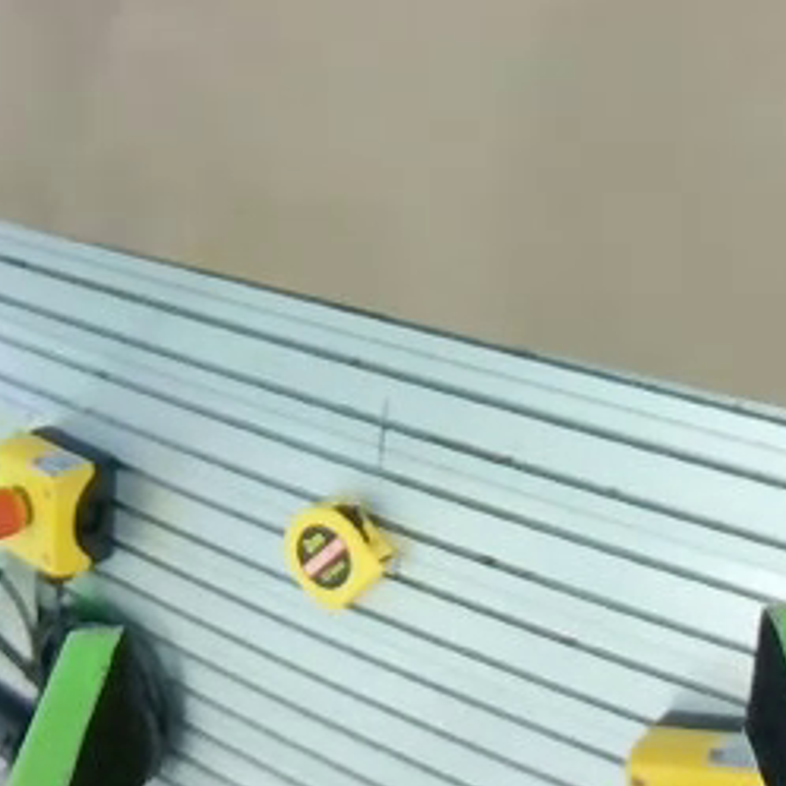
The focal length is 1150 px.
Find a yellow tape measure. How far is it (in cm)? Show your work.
Position in the image: (336, 544)
Edges: (301, 512), (365, 587)
Span in pixels = sqrt((365 - 301)**2 + (587 - 512)**2) = 99 px
Real span ~ 5.6 cm
Depth = focal length * real span / span in pixels = 1150 * 5.6 / 99 = 65.1 cm
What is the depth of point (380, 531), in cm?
64.9
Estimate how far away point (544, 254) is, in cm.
42.1
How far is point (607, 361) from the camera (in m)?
0.41
